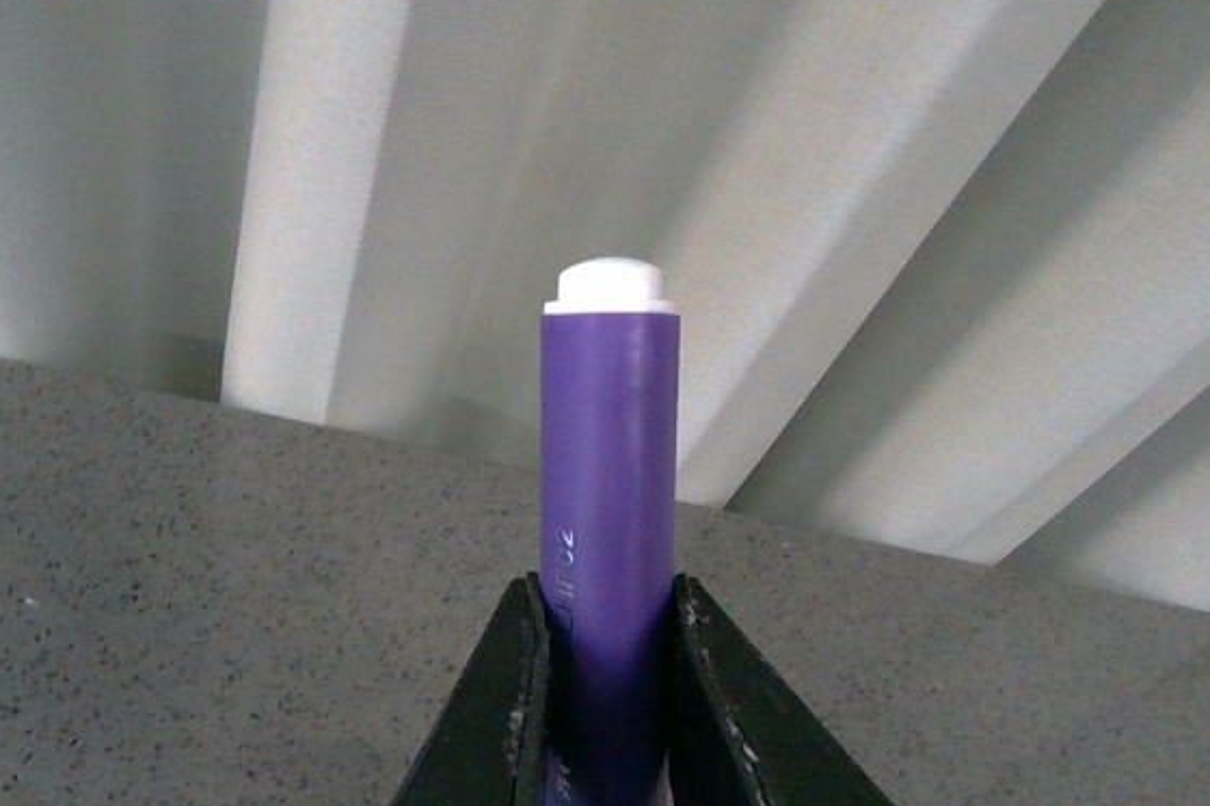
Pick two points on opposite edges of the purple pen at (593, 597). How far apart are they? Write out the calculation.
Real span ≈ 1.3 cm
Endpoints: (544, 596), (668, 599)
Apparent span = √((668 - 544)² + (599 - 596)²) = 124 px
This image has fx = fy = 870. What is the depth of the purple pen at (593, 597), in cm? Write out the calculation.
Depth = focal length · real span / apparent span = 870 · 1.3 / 124 = 9.1 cm
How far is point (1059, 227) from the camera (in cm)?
32.8
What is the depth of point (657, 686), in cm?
8.8
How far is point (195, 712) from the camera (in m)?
0.255
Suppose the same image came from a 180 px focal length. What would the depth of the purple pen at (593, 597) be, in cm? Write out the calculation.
Depth = focal length · real span / apparent span = 180 · 1.3 / 124 = 1.9 cm
